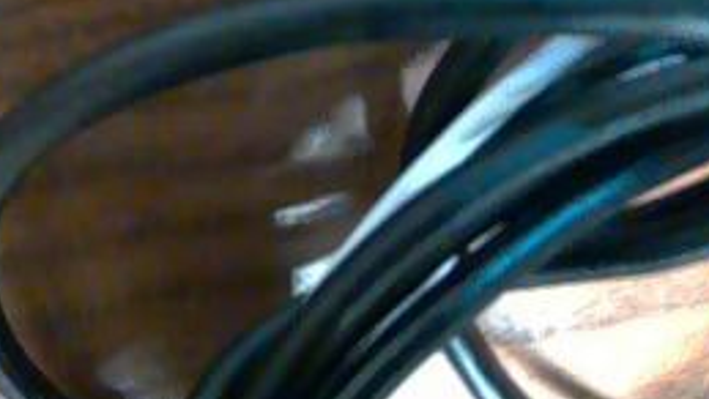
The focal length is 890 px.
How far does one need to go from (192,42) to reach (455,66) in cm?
2.7

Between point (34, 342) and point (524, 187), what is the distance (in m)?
0.055

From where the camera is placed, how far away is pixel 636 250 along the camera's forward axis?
10.0 centimetres

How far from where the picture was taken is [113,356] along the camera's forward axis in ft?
0.325

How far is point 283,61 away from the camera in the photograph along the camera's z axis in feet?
0.299

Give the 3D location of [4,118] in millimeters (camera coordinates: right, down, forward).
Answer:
(-35, -8, 84)

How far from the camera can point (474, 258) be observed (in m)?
0.090

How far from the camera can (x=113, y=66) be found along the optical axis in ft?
0.271

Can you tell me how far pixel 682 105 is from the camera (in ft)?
0.287

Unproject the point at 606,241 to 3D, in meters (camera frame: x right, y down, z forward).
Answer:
(0.026, 0.004, 0.100)

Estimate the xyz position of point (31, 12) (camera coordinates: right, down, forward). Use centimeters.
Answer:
(-3.1, -1.8, 8.2)

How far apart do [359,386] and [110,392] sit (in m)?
0.032

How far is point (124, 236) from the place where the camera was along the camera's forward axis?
0.308 feet

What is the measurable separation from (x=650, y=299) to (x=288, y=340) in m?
0.052

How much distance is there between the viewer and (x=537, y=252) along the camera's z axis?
90mm

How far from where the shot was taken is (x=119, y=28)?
8.5cm

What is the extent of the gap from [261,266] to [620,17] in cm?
4.6

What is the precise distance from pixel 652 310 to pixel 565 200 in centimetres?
3.5
